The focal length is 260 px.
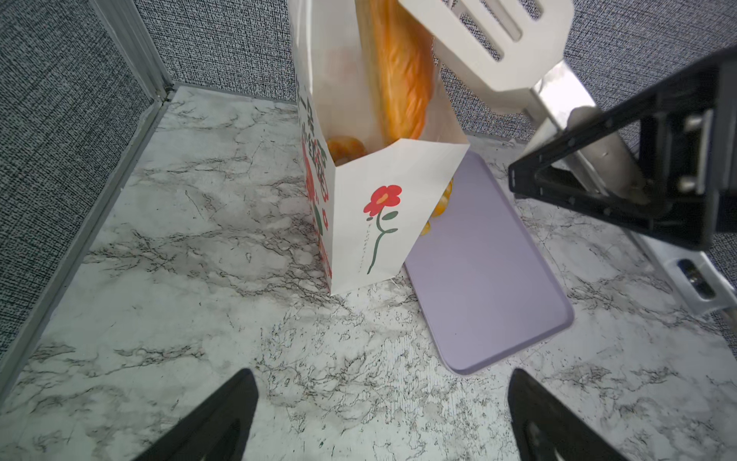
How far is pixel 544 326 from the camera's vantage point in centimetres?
43.7

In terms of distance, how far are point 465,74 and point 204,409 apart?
0.592 ft

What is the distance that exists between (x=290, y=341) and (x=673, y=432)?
23.72 inches

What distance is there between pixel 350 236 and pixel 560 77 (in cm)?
19.2

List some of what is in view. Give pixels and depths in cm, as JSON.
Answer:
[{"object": "table", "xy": [198, 239], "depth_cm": 39.4}, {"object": "paper bag", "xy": [383, 223], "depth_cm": 26.9}, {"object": "lilac tray", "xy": [490, 279], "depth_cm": 45.7}, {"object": "long loaf", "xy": [403, 80], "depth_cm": 17.2}]

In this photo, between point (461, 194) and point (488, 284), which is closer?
point (488, 284)

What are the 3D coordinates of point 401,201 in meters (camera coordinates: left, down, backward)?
(-0.021, -0.030, -0.246)

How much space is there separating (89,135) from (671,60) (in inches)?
43.62

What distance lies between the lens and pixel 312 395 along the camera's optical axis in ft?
1.097

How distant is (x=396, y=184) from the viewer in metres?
0.220

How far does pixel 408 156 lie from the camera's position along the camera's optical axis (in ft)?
0.640

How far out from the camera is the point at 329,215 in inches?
8.92

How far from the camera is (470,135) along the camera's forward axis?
630mm

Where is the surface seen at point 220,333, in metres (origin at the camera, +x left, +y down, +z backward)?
(0.213, 0.122, -0.345)

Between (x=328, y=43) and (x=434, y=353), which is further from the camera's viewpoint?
(x=434, y=353)

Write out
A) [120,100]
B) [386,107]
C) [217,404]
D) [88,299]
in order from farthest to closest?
1. [120,100]
2. [88,299]
3. [386,107]
4. [217,404]

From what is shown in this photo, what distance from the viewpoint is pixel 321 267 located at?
41.2 centimetres

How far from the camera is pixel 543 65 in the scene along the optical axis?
132 millimetres
